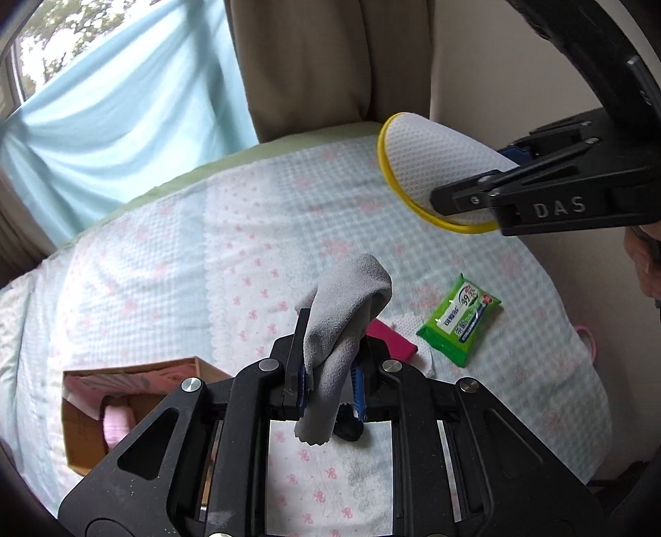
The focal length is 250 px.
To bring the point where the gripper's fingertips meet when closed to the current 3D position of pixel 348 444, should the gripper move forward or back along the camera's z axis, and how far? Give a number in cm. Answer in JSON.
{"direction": "forward", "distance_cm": 10.6}

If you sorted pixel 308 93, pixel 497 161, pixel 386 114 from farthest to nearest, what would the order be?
pixel 386 114
pixel 308 93
pixel 497 161

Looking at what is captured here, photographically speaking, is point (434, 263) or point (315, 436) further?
point (434, 263)

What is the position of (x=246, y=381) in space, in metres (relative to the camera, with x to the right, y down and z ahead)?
(-0.026, 0.039, 0.068)

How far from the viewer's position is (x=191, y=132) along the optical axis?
77.2cm

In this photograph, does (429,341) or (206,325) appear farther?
(206,325)

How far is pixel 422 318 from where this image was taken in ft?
1.07

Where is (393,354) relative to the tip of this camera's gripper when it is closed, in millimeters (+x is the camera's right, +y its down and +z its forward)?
(71, 79, 134)

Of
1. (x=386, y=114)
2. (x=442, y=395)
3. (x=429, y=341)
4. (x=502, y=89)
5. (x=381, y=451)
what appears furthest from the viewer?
(x=386, y=114)

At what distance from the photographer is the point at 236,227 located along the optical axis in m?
0.48

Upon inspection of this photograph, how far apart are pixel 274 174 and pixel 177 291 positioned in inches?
13.29

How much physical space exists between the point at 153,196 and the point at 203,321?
503 millimetres

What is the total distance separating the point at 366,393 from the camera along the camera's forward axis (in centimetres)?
6.9

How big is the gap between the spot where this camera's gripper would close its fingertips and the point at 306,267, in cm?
27.6

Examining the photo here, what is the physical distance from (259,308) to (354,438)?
0.757 ft

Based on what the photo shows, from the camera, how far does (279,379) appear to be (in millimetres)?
74

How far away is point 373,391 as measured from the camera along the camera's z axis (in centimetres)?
7.0

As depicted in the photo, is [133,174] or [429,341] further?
[133,174]

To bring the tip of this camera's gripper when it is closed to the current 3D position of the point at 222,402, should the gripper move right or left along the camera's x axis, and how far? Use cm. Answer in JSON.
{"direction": "left", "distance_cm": 3.3}

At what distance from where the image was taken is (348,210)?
46.9cm

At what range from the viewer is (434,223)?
158 mm

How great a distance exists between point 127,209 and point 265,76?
22.38 inches

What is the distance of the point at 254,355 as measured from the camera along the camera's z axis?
0.32 metres

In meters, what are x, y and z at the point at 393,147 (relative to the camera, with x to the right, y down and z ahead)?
(0.041, -0.070, 0.154)

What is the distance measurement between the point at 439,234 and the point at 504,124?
358mm

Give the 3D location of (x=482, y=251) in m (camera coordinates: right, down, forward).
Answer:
(0.253, -0.003, 0.371)

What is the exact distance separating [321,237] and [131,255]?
466mm
